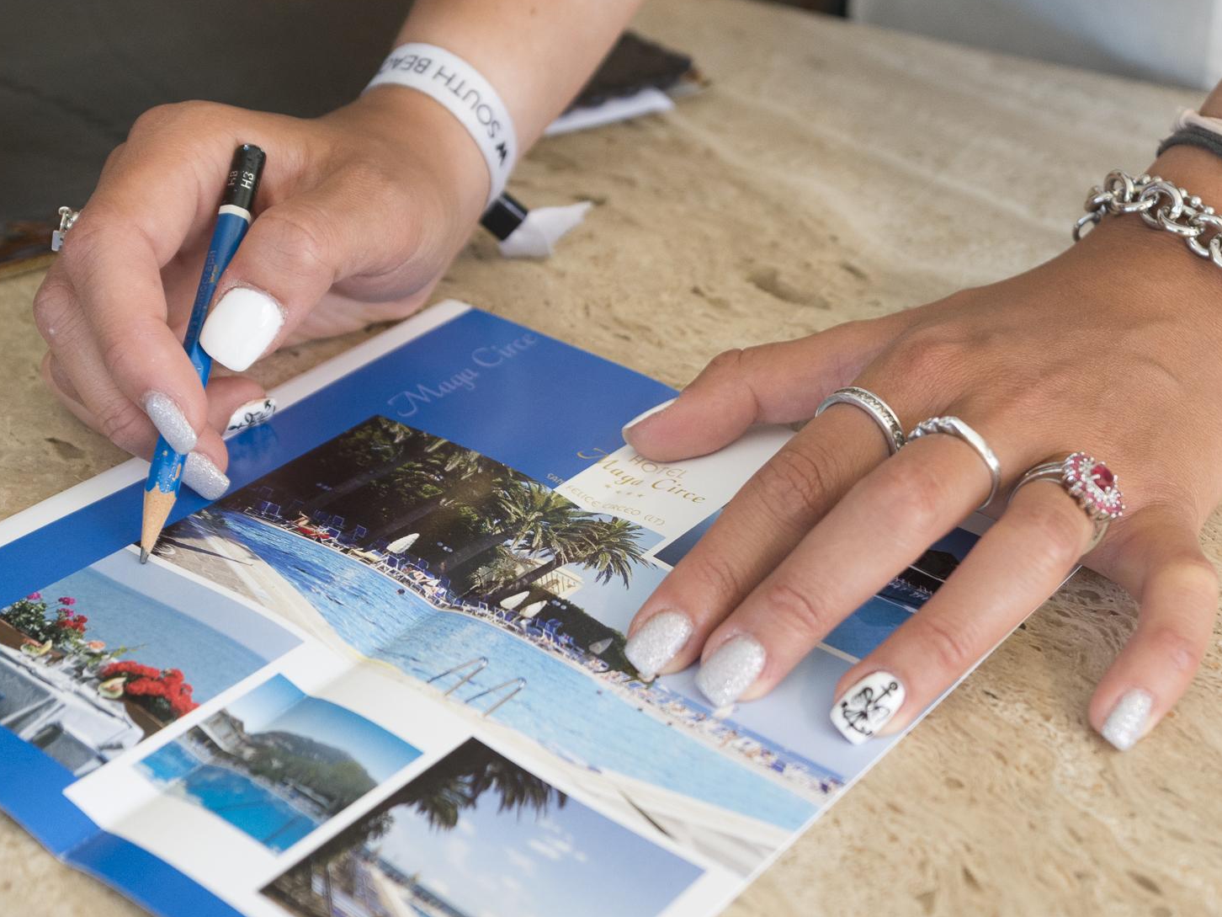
The depth of the blue pencil is 0.430 metres.
